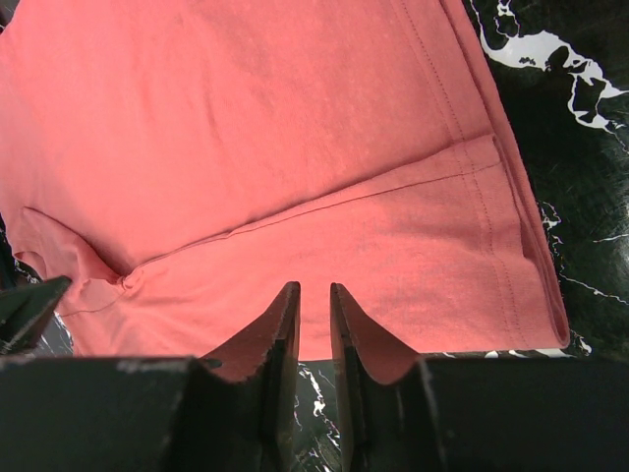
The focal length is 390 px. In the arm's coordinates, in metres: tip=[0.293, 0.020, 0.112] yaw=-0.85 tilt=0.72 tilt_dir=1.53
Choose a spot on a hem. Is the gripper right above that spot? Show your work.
Hem: at (499, 265)
Where the gripper would land: (404, 217)
Gap right in the image ≈ 0.056 m
Gap up in the image ≈ -0.017 m
Image right, in the arm's axes = (cos(yaw), sin(yaw)) = (cos(-0.85), sin(-0.85)) = (0.660, -0.751)
Image up, in the arm's axes = (-sin(yaw), cos(yaw)) = (0.751, 0.660)
Move = gap right · image right + gap up · image up = 0.056 · (0.660, -0.751) + (-0.017) · (0.751, 0.660) = (0.024, -0.053) m
Target = tip + move = (0.293, 0.020) + (0.024, -0.053) = (0.317, -0.033) m
Length of the move = √(0.024² + (-0.053)²) = 0.058 m
Lined up (within 0.02 m)? 0.058 ≥ 0.02, so no
